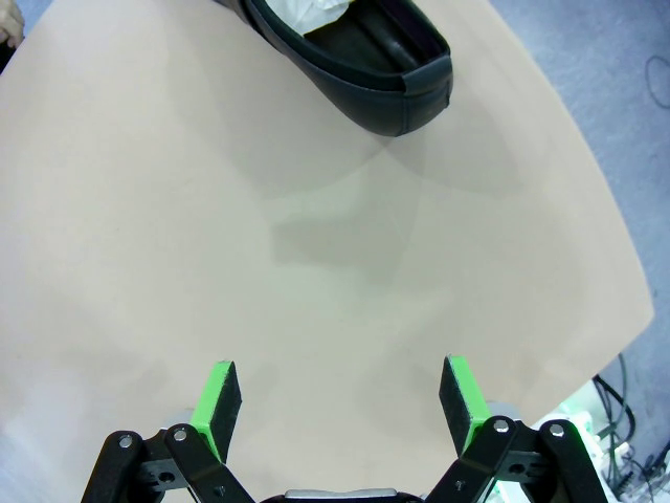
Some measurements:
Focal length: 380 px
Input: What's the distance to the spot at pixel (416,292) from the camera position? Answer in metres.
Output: 0.274 metres
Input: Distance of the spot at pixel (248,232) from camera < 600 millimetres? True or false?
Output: true
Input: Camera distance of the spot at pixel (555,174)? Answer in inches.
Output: 9.7 inches
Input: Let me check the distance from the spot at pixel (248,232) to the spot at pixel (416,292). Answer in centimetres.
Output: 12.9 centimetres
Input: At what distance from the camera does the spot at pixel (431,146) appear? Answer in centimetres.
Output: 24.6 centimetres
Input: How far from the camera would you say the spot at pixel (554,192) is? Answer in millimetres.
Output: 251 millimetres
